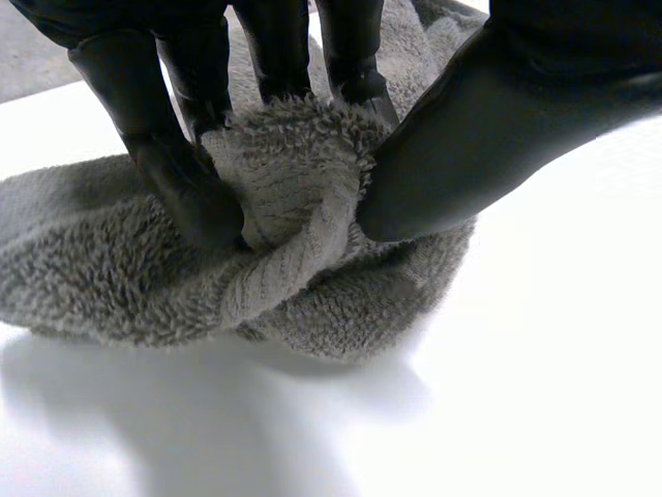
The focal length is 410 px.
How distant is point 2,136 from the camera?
1.436 ft

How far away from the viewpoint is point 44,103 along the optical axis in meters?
0.52

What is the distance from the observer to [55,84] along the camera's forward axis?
23.45 inches

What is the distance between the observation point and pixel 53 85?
59.5 cm

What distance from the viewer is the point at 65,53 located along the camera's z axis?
0.59 m

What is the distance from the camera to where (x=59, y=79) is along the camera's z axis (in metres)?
0.59

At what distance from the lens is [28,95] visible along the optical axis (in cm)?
56.7

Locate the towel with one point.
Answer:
(290,260)
